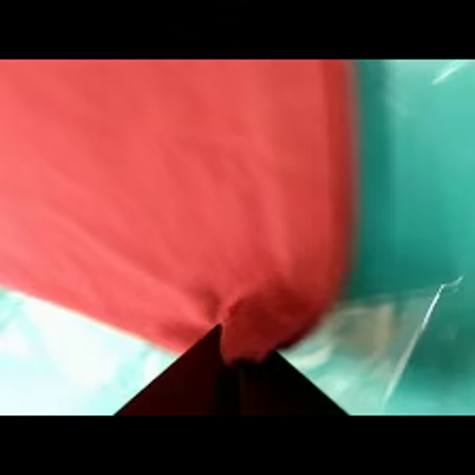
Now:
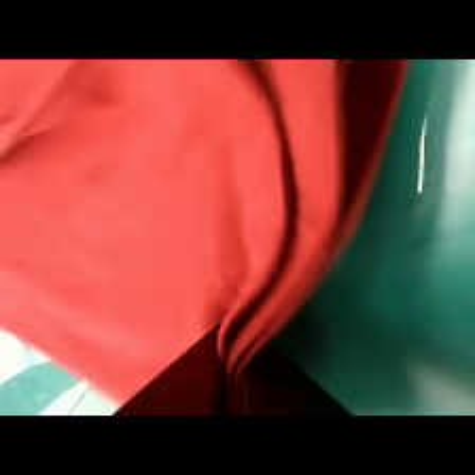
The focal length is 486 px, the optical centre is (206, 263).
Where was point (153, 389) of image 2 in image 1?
on the gripper
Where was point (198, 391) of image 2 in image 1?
on the gripper
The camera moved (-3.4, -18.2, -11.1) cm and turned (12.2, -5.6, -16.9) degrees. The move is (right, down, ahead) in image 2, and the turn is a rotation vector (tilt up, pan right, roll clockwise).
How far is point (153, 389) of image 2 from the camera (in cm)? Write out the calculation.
Match in image 1: it moves with the camera, so can't triangulate
Estimated depth ≈ 11.7 cm
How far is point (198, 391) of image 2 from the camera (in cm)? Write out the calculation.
Match in image 1: it moves with the camera, so can't triangulate
Estimated depth ≈ 11.7 cm
